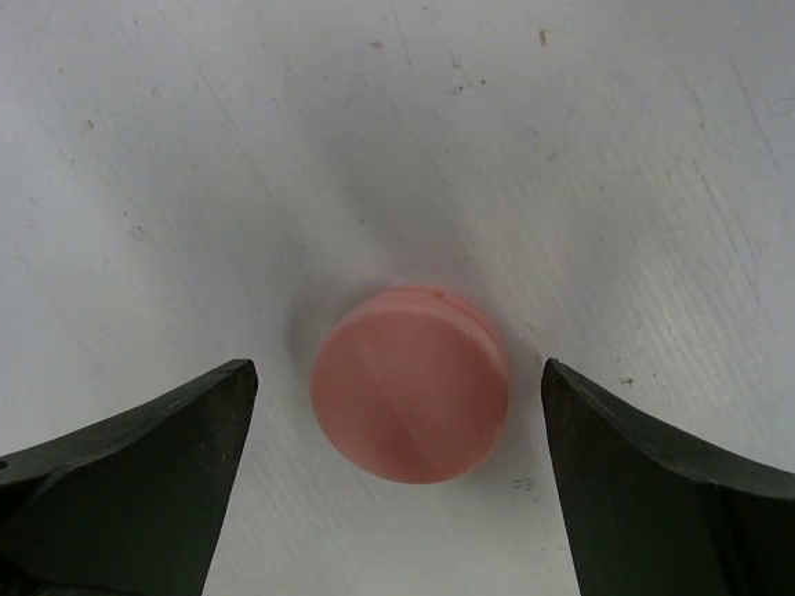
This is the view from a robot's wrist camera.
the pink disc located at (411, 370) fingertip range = 8 mm
